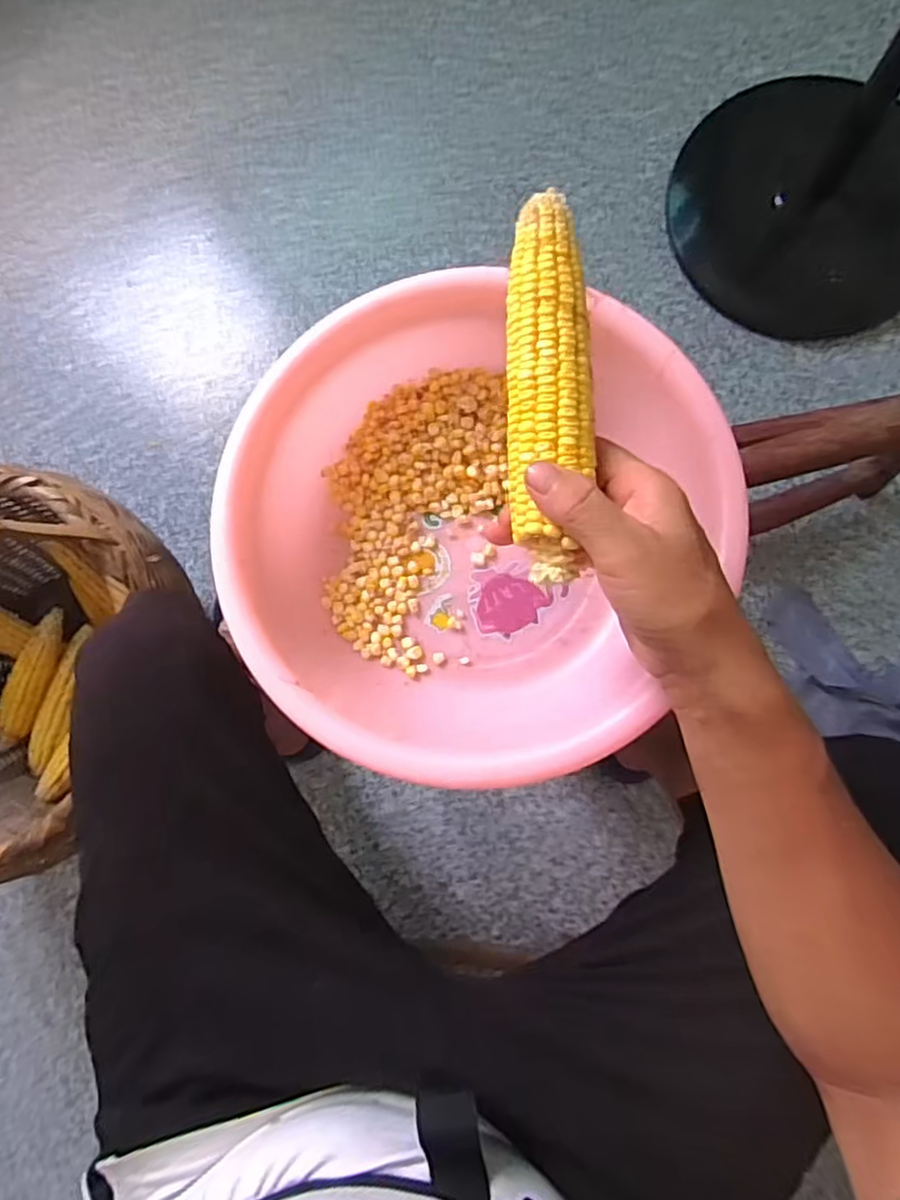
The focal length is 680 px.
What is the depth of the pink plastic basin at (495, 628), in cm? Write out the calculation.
Opposite edges: (210, 527), (748, 527)
Real size ≈ 36.0 cm
Apparent size = 748 - 210 = 538 px
Distance = focal length × real size / apparent size = 680 × 36.0 / 538 = 45.5 cm
